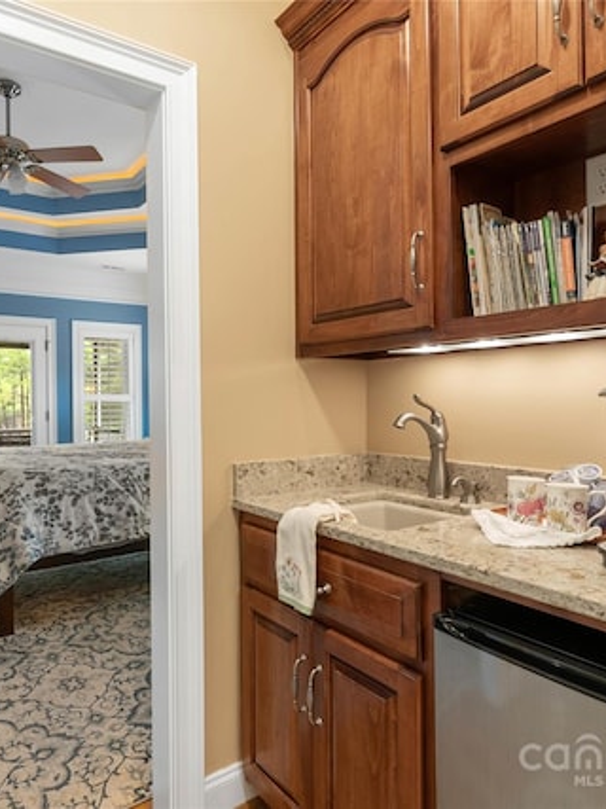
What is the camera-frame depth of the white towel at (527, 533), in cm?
118.7
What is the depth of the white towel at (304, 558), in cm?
143.3
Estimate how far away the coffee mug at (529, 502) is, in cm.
133.7
